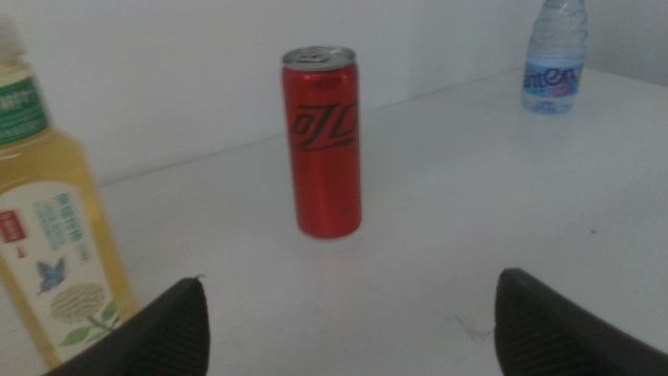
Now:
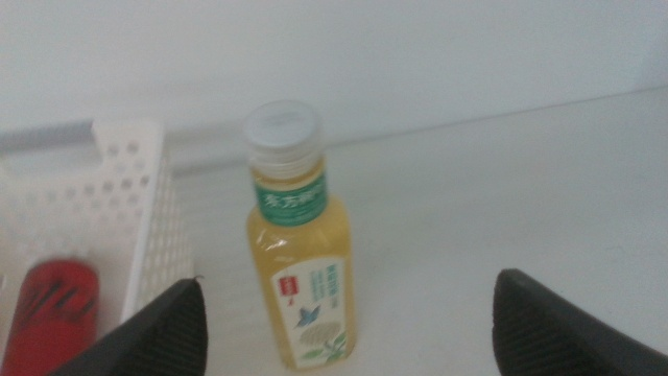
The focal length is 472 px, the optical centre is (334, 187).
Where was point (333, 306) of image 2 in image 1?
[84, 258]
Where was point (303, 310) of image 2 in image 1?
[41, 264]
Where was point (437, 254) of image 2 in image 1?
[235, 237]
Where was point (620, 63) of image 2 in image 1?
[383, 75]
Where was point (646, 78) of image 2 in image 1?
[410, 89]
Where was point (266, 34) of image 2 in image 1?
[25, 55]
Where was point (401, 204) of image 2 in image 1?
[200, 209]
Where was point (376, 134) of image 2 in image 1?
[175, 161]
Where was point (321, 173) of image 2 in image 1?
[24, 80]
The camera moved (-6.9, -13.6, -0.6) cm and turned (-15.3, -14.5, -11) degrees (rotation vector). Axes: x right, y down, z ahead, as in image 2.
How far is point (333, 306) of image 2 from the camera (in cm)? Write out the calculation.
Same point in image 1: (84, 258)
Lens distortion: small
With the camera's turn undone = (84, 258) rotated by (15.3, 14.5, 11) degrees = (224, 97)
Parallax in y = 97 - 306 = -209 px
Pixels from centre = 97 - 187 = -90 px
Depth = (focal length * move down - pixels from centre * move ahead) / parallax = (472 * (-13.6) - (-90) * (-0.6)) / (-209) = (-6419.2 - 54) / (-209) = -6473.2 / (-209) = 31.0 cm
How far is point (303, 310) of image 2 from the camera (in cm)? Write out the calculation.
Same point in image 1: (41, 264)
Lens distortion: small
With the camera's turn undone = (41, 264) rotated by (15.3, 14.5, 11) degrees = (189, 95)
Parallax in y = 95 - 310 = -215 px
Pixels from centre = 95 - 187 = -92 px
Depth = (focal length * move down - pixels from centre * move ahead) / parallax = (472 * (-13.6) - (-92) * (-0.6)) / (-215) = (-6419.2 - 55.2) / (-215) = -6474.4 / (-215) = 30.1 cm
